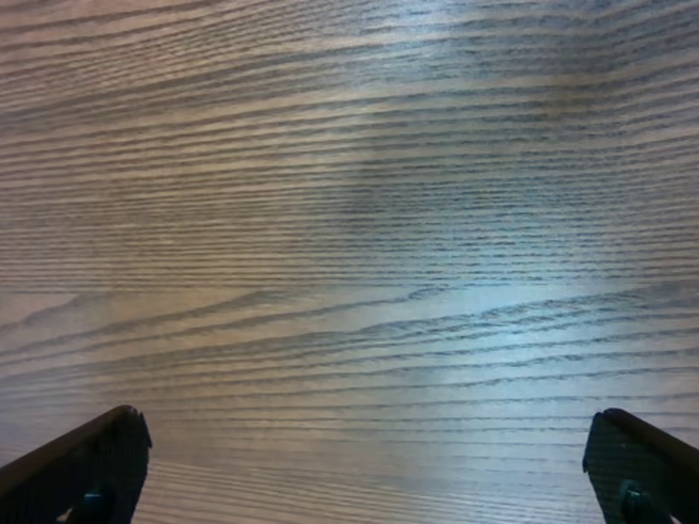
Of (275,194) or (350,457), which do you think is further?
(350,457)

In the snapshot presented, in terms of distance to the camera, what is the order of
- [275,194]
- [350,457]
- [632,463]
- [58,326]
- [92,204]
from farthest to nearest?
[58,326], [350,457], [92,204], [275,194], [632,463]

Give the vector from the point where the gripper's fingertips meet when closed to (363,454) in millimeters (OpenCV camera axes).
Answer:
(4, 63, 144)

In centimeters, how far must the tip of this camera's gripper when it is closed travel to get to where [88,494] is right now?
4.9

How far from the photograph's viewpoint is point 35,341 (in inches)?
10.93

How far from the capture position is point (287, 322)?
213 millimetres

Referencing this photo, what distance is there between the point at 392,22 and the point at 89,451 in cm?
13.6

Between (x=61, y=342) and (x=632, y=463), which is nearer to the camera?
(x=632, y=463)

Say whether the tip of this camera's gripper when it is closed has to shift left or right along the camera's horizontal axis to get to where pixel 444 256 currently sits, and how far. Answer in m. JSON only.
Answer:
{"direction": "right", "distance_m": 0.032}

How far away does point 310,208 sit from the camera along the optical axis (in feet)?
0.602

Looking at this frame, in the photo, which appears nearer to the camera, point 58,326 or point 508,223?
point 508,223

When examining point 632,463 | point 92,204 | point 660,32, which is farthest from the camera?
point 92,204

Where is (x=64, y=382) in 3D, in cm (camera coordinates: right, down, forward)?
(-17.1, 7.2, 28.8)

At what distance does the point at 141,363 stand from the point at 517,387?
0.193 metres

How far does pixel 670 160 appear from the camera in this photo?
0.138 m

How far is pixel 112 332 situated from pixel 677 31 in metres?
0.270

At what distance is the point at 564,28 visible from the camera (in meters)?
0.132

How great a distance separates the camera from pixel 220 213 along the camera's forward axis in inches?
7.77

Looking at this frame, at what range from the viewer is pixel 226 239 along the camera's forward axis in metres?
0.203

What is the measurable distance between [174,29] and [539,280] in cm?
15.8

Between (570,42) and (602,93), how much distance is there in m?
0.018

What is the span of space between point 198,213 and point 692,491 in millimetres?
184

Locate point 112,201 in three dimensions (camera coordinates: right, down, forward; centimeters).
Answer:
(-10.5, -2.7, 21.2)

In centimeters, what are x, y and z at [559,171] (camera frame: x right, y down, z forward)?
(6.8, -2.9, 15.0)

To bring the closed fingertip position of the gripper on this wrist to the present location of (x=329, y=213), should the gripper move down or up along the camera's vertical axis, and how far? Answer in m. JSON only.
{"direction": "up", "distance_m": 0.053}

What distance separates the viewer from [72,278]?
244 millimetres

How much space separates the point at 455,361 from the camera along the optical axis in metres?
0.196
